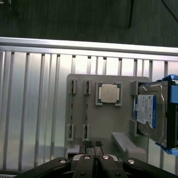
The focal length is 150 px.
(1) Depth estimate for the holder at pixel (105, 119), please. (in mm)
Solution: 363 millimetres
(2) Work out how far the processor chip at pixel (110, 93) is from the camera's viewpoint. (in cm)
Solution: 35.3 centimetres
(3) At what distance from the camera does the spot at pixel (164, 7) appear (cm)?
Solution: 129.6 centimetres
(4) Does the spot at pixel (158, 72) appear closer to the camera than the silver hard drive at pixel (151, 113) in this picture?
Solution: no
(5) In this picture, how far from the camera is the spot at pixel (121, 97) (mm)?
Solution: 355 millimetres
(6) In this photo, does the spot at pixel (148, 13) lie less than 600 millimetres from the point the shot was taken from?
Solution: no
